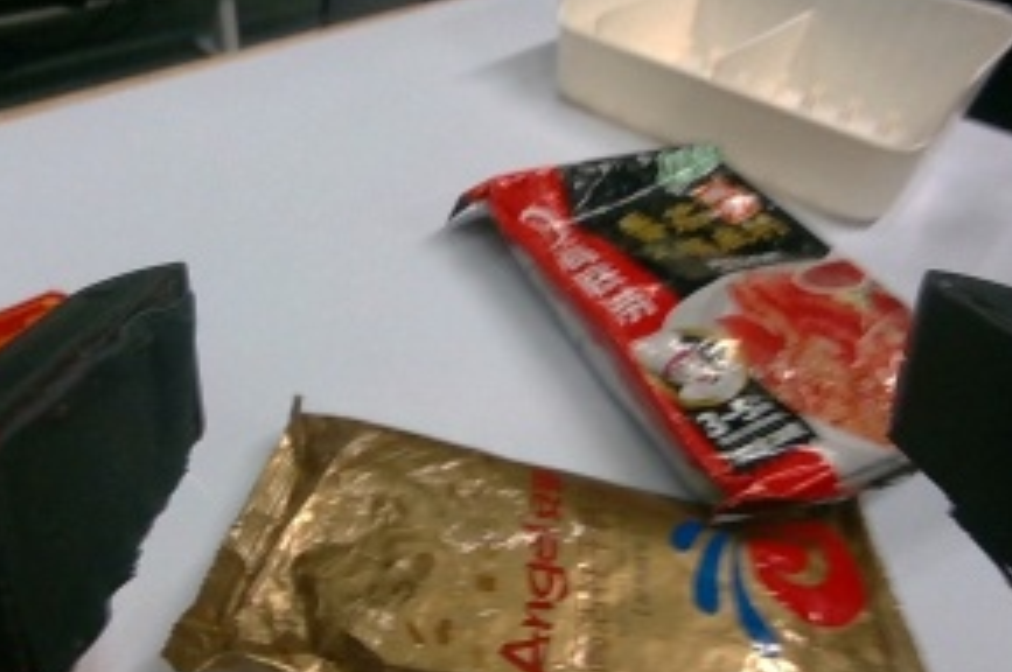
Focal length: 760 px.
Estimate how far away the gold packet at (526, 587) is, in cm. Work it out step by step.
Physical size ≈ 18.9 cm
Edges: (230, 539), (915, 650)
Size in the image = √((915 − 230)² + (650 − 539)²) = 694 px
Depth = focal length × physical size ÷ size in the image = 760 × 18.9 ÷ 694 = 20.7 cm
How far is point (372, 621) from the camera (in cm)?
19.3
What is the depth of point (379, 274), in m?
0.340
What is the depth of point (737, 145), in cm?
42.0
